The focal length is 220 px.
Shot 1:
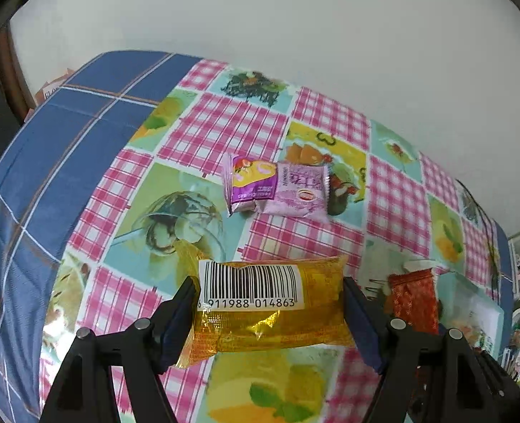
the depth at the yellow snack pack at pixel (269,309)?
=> 9.3 centimetres
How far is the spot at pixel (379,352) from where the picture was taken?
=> 5.7 centimetres
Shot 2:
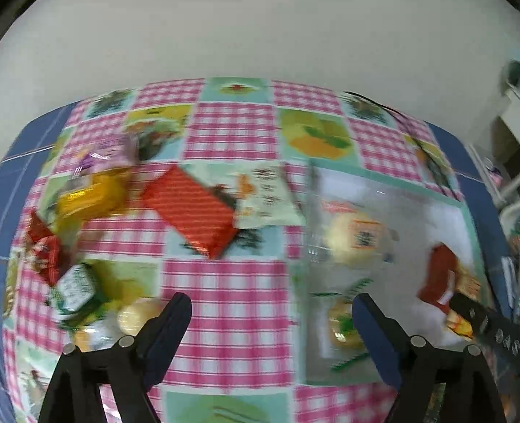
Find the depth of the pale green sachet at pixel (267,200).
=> 22.3 centimetres
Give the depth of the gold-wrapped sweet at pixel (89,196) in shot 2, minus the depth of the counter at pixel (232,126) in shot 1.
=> -5.7 centimetres
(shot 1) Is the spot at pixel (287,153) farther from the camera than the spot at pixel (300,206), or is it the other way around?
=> The spot at pixel (287,153)
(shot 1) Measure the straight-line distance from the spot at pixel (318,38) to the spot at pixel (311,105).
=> 11.0 centimetres
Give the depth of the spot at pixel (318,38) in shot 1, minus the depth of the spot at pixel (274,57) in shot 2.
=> -9.5 centimetres
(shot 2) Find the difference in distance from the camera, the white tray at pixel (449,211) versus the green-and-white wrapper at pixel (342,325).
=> 10.3 centimetres
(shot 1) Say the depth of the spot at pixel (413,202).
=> 26.2 centimetres
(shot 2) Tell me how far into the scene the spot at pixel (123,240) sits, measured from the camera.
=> 20.7 centimetres
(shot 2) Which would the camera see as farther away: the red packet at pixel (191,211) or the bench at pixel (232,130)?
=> The bench
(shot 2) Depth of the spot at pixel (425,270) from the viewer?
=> 21.8 centimetres
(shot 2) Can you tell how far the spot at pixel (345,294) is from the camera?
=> 19.9 centimetres
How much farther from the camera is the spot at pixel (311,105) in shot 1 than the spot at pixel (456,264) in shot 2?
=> 9.0 centimetres
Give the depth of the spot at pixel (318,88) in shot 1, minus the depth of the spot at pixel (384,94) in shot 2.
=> -7.8 centimetres
